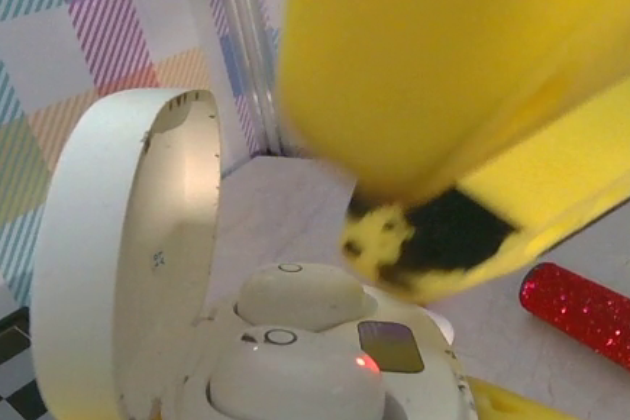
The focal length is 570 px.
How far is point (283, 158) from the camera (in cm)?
79.2
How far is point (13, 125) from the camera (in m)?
0.548
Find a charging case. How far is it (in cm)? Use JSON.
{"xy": [110, 329], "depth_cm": 5.0}
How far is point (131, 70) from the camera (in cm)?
66.0
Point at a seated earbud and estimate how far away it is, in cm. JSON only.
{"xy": [293, 380], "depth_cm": 6.2}
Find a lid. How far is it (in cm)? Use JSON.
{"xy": [126, 235], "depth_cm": 5.2}
